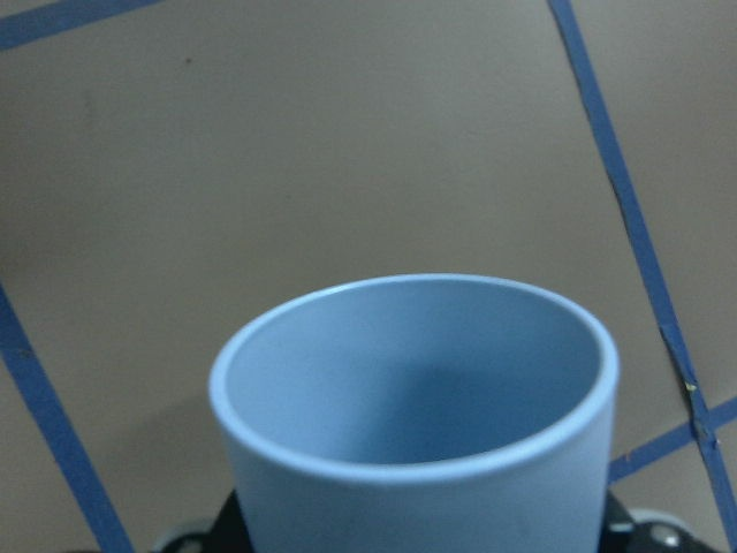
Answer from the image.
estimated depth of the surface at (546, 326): 0.159 m
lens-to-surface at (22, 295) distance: 0.182 m
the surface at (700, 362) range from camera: 0.243 m
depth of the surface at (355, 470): 0.090 m
